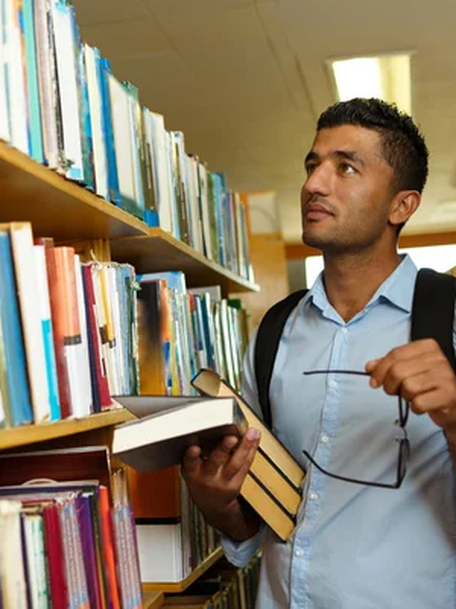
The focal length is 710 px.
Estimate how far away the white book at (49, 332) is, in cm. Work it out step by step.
Endpoints: (39, 244), (55, 420)
Physical span ≈ 24.7 cm
Span in the image = √((55 − 39)² + (420 − 244)²) = 177 px
Distance from the camera = focal length × physical span ÷ span in the image = 710 × 24.7 ÷ 177 = 99.1 cm
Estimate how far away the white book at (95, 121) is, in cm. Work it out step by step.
Endpoints: (91, 46), (100, 196)
Physical span ≈ 27.7 cm
Span in the image = √((100 − 91)² + (196 − 46)²) = 150 px
Distance from the camera = focal length × physical span ÷ span in the image = 710 × 27.7 ÷ 150 = 131.1 cm
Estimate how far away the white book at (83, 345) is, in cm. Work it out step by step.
Endpoints: (79, 256), (84, 415)
Physical span ≈ 24.9 cm
Span in the image = √((84 − 79)² + (415 − 256)²) = 159 px
Distance from the camera = focal length × physical span ÷ span in the image = 710 × 24.9 ÷ 159 = 111.2 cm
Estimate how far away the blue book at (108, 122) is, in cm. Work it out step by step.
Endpoints: (103, 57), (115, 204)
Physical span ≈ 29.3 cm
Span in the image = √((115 − 103)² + (204 − 57)²) = 147 px
Distance from the camera = focal length × physical span ÷ span in the image = 710 × 29.3 ÷ 147 = 141.5 cm
